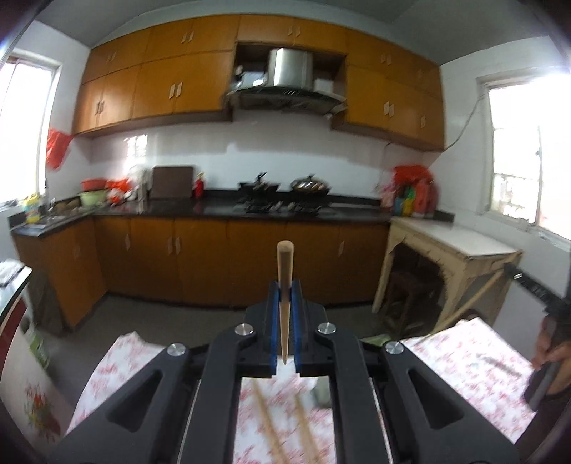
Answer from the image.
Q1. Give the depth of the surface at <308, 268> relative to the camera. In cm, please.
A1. approx. 153.6cm

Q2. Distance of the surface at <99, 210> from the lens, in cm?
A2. approx. 128.8cm

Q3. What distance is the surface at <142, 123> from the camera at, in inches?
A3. approx. 55.6in

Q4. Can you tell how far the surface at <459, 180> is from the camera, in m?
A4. approx. 1.481m

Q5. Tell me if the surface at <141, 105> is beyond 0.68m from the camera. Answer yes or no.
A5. yes

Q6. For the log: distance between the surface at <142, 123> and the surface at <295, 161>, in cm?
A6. approx. 141.7cm

